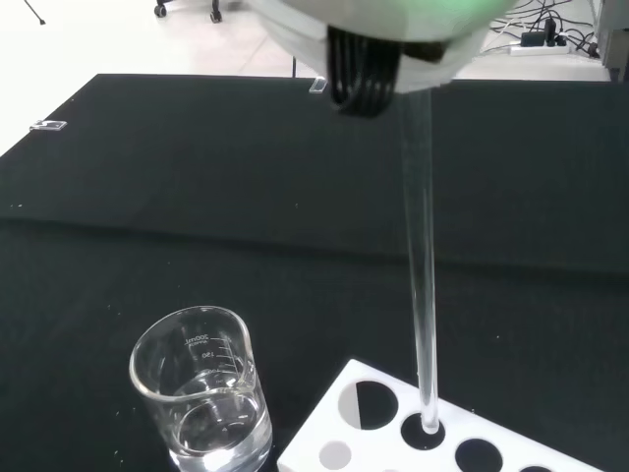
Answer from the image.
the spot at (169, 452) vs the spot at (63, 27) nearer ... the spot at (169, 452)
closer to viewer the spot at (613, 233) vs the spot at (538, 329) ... the spot at (538, 329)
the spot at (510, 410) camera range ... 398 mm
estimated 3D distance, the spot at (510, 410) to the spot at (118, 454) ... 262 mm
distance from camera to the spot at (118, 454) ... 405 mm
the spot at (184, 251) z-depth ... 561 mm
